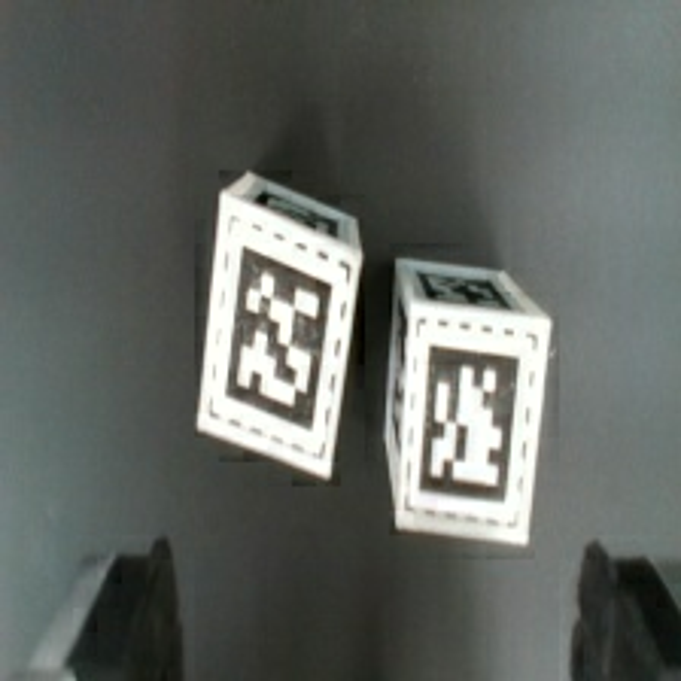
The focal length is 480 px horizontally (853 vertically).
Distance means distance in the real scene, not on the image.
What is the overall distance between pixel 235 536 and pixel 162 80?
0.08m

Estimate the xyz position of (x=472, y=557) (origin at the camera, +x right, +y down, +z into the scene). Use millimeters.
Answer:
(39, 39, 149)

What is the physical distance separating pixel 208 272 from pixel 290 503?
0.149 feet

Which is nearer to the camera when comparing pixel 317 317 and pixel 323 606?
pixel 317 317

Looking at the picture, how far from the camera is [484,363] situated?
108 millimetres

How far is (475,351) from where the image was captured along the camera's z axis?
108 mm

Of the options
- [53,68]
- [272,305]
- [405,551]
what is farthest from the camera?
[405,551]

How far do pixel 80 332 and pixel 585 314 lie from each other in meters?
0.14

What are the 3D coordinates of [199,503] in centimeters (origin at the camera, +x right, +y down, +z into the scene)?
(-4.4, 2.8, 14.5)

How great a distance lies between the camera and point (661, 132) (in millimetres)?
132

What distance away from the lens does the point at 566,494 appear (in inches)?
5.76

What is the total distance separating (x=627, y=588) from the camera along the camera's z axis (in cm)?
7.4

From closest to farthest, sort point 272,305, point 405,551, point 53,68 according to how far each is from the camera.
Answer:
point 272,305 → point 53,68 → point 405,551

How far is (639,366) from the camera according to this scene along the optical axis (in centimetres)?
14.1

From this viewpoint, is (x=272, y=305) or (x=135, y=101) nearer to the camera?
(x=272, y=305)

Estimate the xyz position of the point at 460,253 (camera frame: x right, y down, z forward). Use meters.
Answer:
(0.032, -0.013, 0.135)

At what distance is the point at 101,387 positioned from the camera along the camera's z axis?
0.14 metres

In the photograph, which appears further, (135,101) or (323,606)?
(323,606)

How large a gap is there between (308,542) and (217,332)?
0.06 metres

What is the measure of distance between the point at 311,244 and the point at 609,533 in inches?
4.31

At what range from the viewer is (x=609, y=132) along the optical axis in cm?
13.2

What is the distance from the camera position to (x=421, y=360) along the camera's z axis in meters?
0.11

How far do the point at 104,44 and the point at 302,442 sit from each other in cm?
7.9
